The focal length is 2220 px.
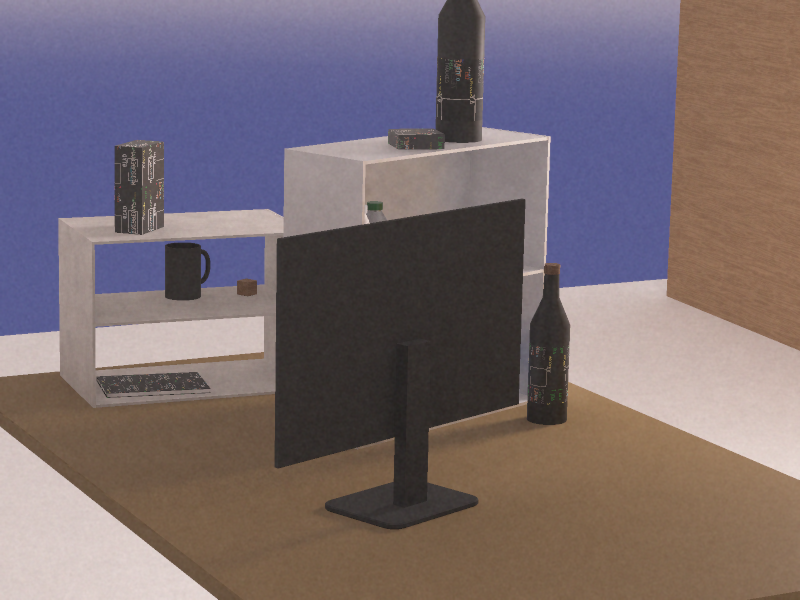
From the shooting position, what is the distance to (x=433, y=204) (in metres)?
4.335

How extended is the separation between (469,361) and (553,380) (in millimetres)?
478

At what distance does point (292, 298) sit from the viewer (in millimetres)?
3385

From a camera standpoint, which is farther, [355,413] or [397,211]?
[397,211]

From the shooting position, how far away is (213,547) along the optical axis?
11.242 ft

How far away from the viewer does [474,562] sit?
3.383 m

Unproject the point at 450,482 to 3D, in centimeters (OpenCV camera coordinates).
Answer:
(8.6, 31.2, 379.8)

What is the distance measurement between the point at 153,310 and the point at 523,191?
0.757 meters

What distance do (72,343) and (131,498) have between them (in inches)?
30.03

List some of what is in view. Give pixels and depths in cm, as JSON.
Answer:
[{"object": "box", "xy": [416, 139], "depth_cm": 403.8}, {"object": "book", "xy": [152, 384], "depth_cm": 436.4}]

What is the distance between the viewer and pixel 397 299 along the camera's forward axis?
3.564 meters

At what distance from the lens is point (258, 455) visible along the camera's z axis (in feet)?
12.916

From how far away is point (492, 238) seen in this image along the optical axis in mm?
3717

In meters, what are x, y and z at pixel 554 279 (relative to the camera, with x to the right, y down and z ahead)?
(0.289, -0.038, 4.150)

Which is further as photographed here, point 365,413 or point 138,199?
point 138,199

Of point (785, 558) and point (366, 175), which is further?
point (366, 175)

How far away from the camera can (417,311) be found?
3605 mm

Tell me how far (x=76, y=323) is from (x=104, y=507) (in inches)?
27.76
